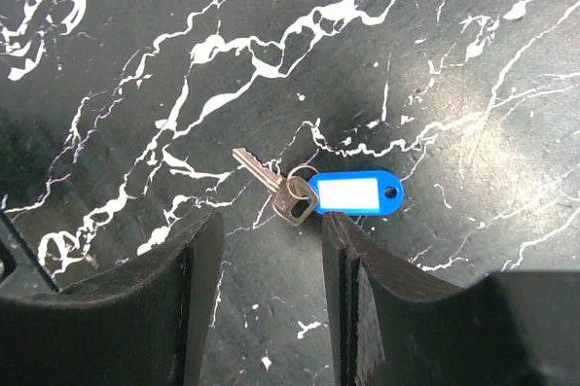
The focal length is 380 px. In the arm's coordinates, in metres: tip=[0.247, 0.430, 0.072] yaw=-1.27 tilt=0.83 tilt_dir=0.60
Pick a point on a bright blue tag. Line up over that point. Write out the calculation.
Bright blue tag: pixel (373, 193)
Going straight down, the gripper lands at: (304, 197)
Error right in the picture ≈ 0.035 m
Error up in the picture ≈ 0.004 m
Picture right, in the arm's axes = (cos(yaw), sin(yaw)) = (cos(-1.27), sin(-1.27)) = (0.296, -0.955)
Picture up, in the arm's axes = (-sin(yaw), cos(yaw)) = (0.955, 0.296)
Move = error right × picture right + error up × picture up = 0.035 × (0.296, -0.955) + 0.004 × (0.955, 0.296) = (0.014, -0.032) m
New position = tip + move = (0.247, 0.430) + (0.014, -0.032) = (0.261, 0.398) m
Length of the move = √(0.014² + (-0.032)²) = 0.035 m
Lined up before moving (within 0.02 m)? 0.035 ≥ 0.02, so no
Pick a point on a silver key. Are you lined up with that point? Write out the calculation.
Silver key: pixel (284, 202)
Going straight down, the gripper lands at: (304, 197)
Error right in the picture ≈ -0.012 m
Error up in the picture ≈ -0.004 m
Picture right, in the arm's axes = (cos(yaw), sin(yaw)) = (cos(-1.27), sin(-1.27)) = (0.296, -0.955)
Picture up, in the arm's axes = (-sin(yaw), cos(yaw)) = (0.955, 0.296)
Move = error right × picture right + error up × picture up = -0.012 × (0.296, -0.955) + (-0.004) × (0.955, 0.296) = (-0.007, 0.010) m
New position = tip + move = (0.247, 0.430) + (-0.007, 0.010) = (0.240, 0.440) m
Length of the move = √((-0.007)² + 0.010²) = 0.012 m
Lined up (within 0.02 m)? 0.012 < 0.02, so yes
